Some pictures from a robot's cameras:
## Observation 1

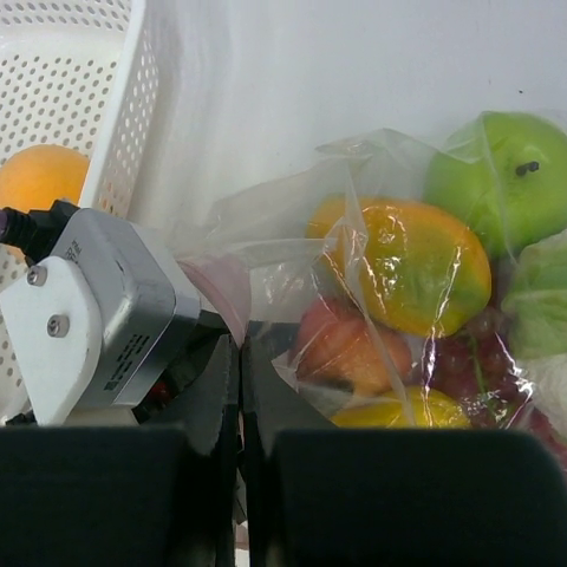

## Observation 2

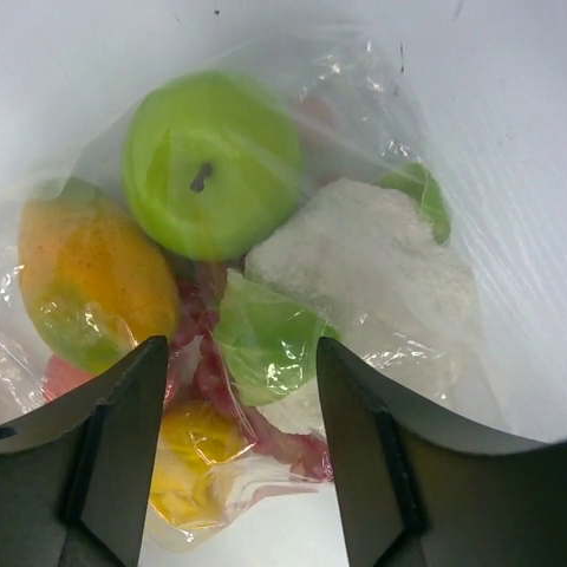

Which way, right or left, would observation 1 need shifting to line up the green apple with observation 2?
Left.
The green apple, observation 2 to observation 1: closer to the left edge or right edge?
Right edge.
